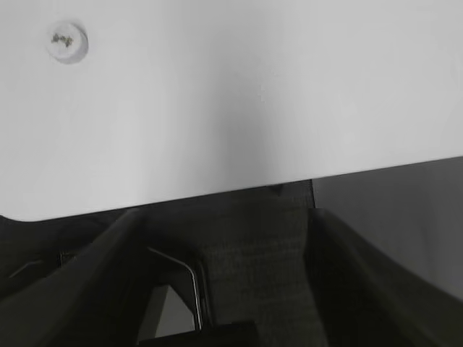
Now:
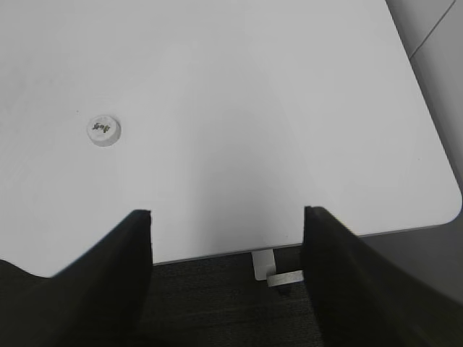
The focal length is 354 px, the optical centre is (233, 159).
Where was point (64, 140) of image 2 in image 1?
[19, 56]
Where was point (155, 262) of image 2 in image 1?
[143, 202]
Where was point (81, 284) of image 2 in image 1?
on the gripper
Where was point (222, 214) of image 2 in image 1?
[217, 148]
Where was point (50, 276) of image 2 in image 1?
[27, 219]
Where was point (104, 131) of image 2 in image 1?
[66, 44]
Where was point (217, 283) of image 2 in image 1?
hidden
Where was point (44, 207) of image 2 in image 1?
[8, 142]
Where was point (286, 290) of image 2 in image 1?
[278, 186]
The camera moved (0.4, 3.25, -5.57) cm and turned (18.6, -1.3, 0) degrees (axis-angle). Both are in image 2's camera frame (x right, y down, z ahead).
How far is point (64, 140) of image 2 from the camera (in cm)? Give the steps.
Same point in image 1: (19, 56)
Lens distortion: small
Corrected for the turn = (19, 56) rotated by (-18.6, 1.3, 0) degrees = (38, 174)
Disparity in y = 174 - 140 = 34 px
Pixels from centre = 174 - 159 = 15 px
Depth = (focal length · move down - pixels from centre · move ahead) / disparity = (354 · 3.25 - 15 · (-5.57)) / 34 = (1150.5 - (-83.55)) / 34 = 1234.05 / 34 = 36.3 cm
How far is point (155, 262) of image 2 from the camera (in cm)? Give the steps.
Same point in image 1: (143, 202)
Lens distortion: small
Corrected for the turn = (143, 202) rotated by (-18.6, 1.3, 0) degrees = (143, 327)
Disparity in y = 327 - 262 = 65 px
Pixels from centre = 327 - 159 = 168 px
Depth = (focal length · move down - pixels from centre · move ahead) / disparity = (354 · 3.25 - 168 · (-5.57)) / 65 = (1150.5 - (-935.76)) / 65 = 2086.26 / 65 = 32.1 cm
